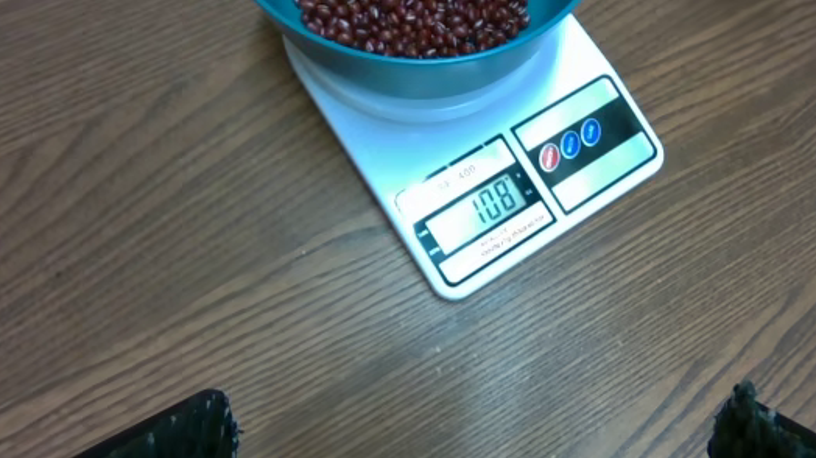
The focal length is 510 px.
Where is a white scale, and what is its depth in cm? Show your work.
Location: (492, 164)
Edges: (364, 177), (588, 35)
Size in pixels = √((588 − 364)² + (177 − 35)²) = 265 px
Real size ≈ 15.1 cm
Depth = focal length × real size / size in pixels = 510 × 15.1 / 265 = 29.1 cm
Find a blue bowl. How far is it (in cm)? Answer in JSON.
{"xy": [430, 70], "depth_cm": 19.5}
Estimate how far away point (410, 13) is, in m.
0.24
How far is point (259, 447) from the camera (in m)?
0.24
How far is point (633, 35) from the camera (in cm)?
32.0
